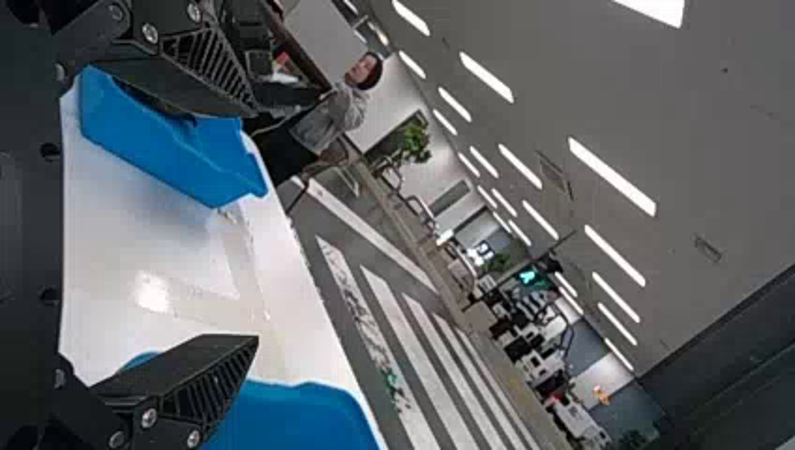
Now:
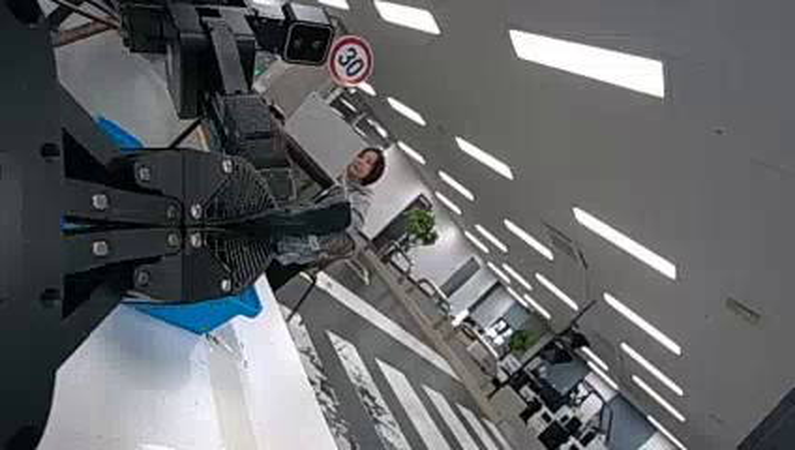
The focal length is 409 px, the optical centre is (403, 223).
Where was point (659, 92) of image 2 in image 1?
[675, 22]
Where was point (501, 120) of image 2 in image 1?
[509, 38]
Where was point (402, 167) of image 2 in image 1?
[401, 79]
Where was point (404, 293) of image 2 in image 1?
[392, 208]
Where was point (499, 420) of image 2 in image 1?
[470, 331]
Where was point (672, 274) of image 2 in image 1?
[651, 211]
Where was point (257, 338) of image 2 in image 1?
[260, 219]
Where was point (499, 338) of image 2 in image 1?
[480, 259]
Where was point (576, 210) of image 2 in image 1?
[572, 142]
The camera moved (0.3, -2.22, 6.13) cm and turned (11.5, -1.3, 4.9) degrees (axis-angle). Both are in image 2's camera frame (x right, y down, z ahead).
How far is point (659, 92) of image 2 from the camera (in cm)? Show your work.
Same point in image 1: (675, 22)
Lens distortion: small
Corrected for the turn = (675, 22) rotated by (-11.5, 1.3, -4.9) degrees = (653, 93)
Disparity in x = 653 − 659 = -6 px, too small to triangulate
Estimated depth ≈ 234.4 cm
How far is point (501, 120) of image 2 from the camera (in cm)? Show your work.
Same point in image 1: (509, 38)
Lens distortion: small
Corrected for the turn = (509, 38) rotated by (-11.5, 1.3, -4.9) degrees = (500, 121)
Disparity in x = 500 − 501 = -1 px, too small to triangulate
Estimated depth ≈ 446.0 cm
